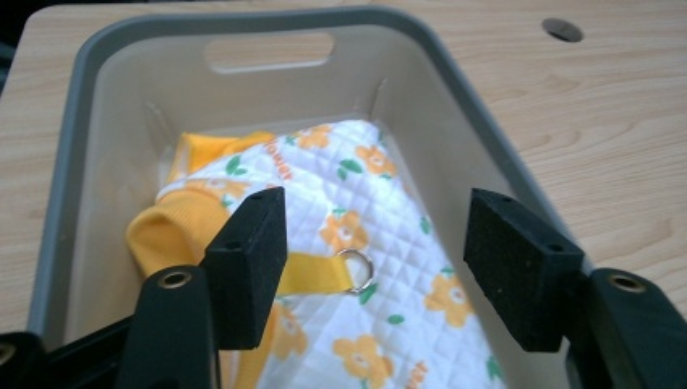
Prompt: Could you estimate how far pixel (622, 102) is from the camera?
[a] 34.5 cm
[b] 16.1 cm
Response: [a] 34.5 cm

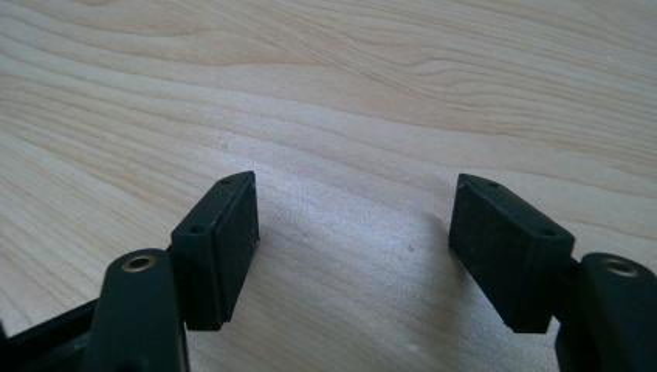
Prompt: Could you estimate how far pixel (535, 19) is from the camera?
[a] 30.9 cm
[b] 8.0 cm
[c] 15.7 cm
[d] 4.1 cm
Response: [c] 15.7 cm

